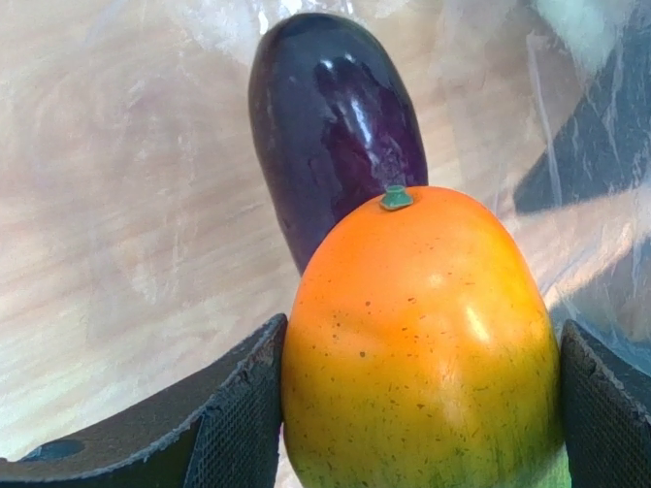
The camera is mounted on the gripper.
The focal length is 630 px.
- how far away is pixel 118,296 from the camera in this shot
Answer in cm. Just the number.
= 25.0
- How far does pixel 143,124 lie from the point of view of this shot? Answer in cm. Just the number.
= 25.6
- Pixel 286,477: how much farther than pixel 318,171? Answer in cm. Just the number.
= 8.4
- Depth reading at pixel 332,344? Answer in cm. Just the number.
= 12.6
